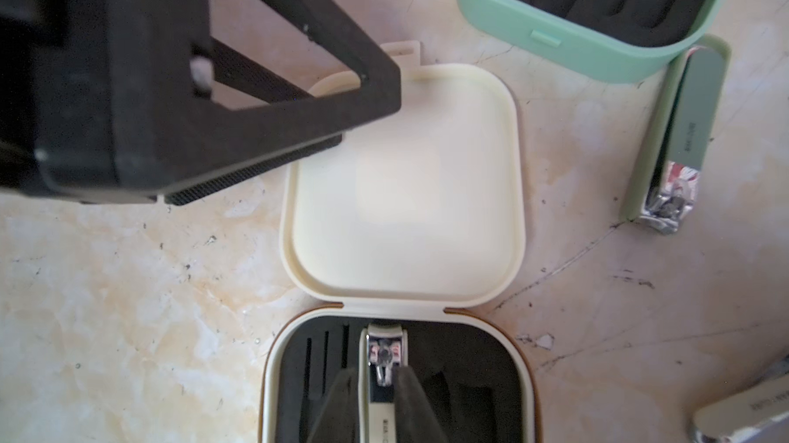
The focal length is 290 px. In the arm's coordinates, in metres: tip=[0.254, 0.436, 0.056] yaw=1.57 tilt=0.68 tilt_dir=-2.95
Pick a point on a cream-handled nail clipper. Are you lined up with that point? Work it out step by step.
Cream-handled nail clipper: at (381, 423)
Spot straight below the gripper: (378, 377)
Offset right in the image: about 0.001 m
Offset up in the image: about -0.016 m
Image right, in the arm's axes = (cos(yaw), sin(yaw)) = (cos(1.57), sin(1.57)) = (0.001, 1.000)
Image up, in the arm's axes = (-sin(yaw), cos(yaw)) = (-1.000, 0.001)
Move = offset right * image right + offset up * image up = 0.001 * (0.001, 1.000) + (-0.016) * (-1.000, 0.001) = (0.016, 0.001) m
Goal = tip + move = (0.254, 0.436) + (0.016, 0.001) = (0.270, 0.437) m
Distance to move = sqrt(0.016^2 + 0.001^2) = 0.016 m
Lined up (within 0.02 m)? 0.016 < 0.02, so yes
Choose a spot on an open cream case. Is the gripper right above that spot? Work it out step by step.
Open cream case: at (267, 401)
Spot straight below the gripper: (378, 377)
Offset right in the image: about -0.049 m
Offset up in the image: about -0.012 m
Image right, in the arm's axes = (cos(yaw), sin(yaw)) = (cos(1.57), sin(1.57)) = (0.001, 1.000)
Image up, in the arm's axes = (-sin(yaw), cos(yaw)) = (-1.000, 0.001)
Move = offset right * image right + offset up * image up = -0.049 * (0.001, 1.000) + (-0.012) * (-1.000, 0.001) = (0.012, -0.049) m
Goal = tip + move = (0.254, 0.436) + (0.012, -0.049) = (0.266, 0.387) m
Distance to move = sqrt(0.012^2 + (-0.049)^2) = 0.050 m
Lined up (within 0.02 m)? 0.050 >= 0.02, so no
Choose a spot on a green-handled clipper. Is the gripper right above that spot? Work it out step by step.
Green-handled clipper: at (685, 143)
Spot straight below the gripper: (378, 377)
Offset right in the image: about 0.126 m
Offset up in the image: about 0.087 m
Image right, in the arm's axes = (cos(yaw), sin(yaw)) = (cos(1.57), sin(1.57)) = (0.001, 1.000)
Image up, in the arm's axes = (-sin(yaw), cos(yaw)) = (-1.000, 0.001)
Move = offset right * image right + offset up * image up = 0.126 * (0.001, 1.000) + 0.087 * (-1.000, 0.001) = (-0.087, 0.126) m
Goal = tip + move = (0.254, 0.436) + (-0.087, 0.126) = (0.167, 0.562) m
Distance to move = sqrt((-0.087)^2 + 0.126^2) = 0.153 m
Lined up (within 0.02 m)? 0.153 >= 0.02, so no
